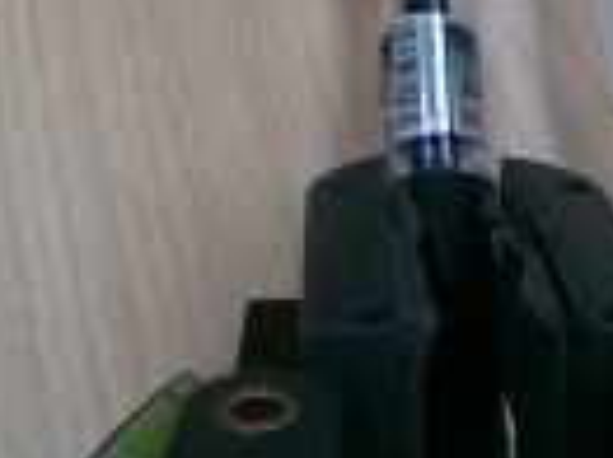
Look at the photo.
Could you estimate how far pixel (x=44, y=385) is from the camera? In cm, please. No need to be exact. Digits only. 11
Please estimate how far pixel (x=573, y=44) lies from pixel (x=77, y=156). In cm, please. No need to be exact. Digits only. 6
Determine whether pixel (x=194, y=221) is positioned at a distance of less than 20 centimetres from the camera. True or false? true
